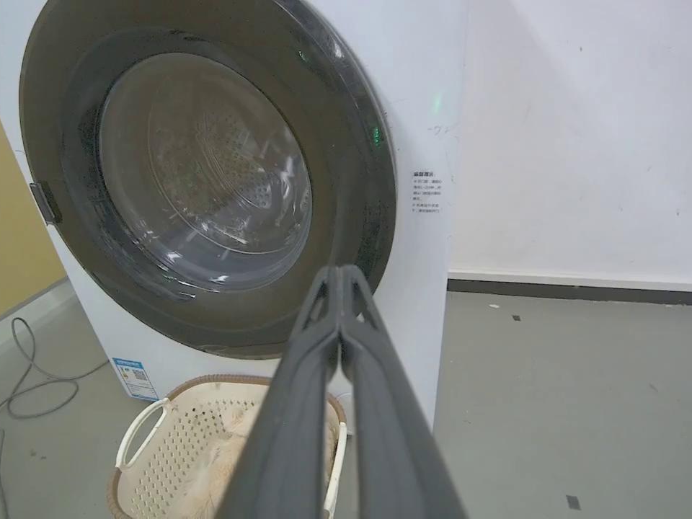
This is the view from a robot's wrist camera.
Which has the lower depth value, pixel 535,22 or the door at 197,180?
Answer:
the door at 197,180
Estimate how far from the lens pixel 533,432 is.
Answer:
64.7 centimetres
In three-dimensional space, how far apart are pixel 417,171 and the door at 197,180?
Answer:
30.8 centimetres
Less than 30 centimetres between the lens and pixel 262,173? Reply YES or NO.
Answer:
NO
